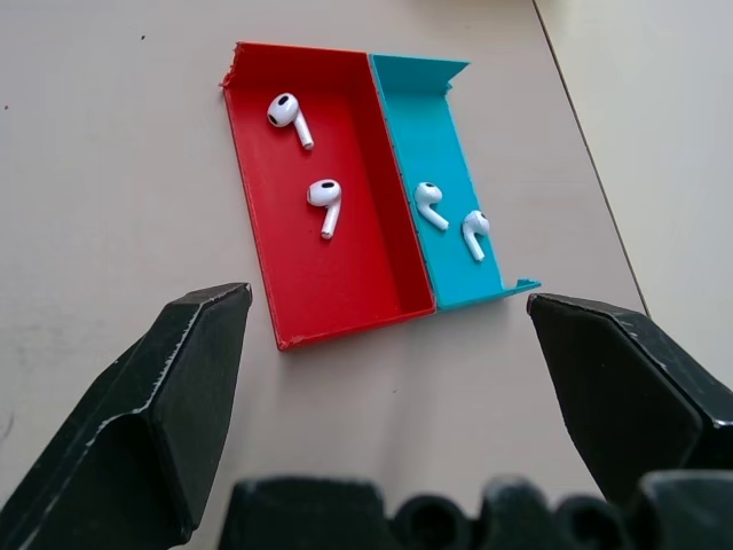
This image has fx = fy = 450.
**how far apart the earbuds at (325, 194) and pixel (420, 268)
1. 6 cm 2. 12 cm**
1.

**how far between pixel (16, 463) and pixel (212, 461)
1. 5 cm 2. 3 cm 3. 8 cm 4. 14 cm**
4.

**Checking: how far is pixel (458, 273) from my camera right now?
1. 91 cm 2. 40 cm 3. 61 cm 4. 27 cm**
4.

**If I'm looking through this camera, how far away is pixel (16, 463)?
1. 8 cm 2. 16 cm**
2.

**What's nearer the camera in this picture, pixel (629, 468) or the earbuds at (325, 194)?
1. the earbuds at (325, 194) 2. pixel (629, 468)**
2.

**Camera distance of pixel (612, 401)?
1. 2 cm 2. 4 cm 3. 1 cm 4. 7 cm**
4.

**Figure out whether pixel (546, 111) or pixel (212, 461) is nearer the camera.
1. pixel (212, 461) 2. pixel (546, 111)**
1.

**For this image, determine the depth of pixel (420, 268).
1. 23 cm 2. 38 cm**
1.

